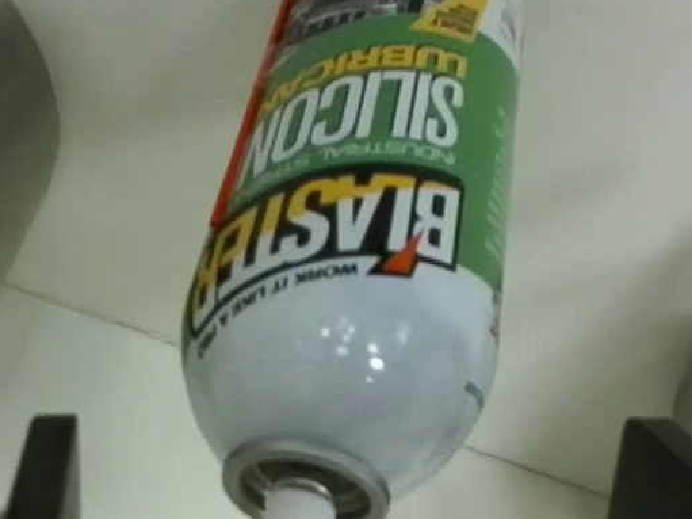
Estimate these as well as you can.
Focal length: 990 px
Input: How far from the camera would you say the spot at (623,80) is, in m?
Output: 0.334 m
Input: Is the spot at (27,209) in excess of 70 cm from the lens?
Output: no
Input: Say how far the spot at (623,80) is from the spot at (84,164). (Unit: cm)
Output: 19.5 cm
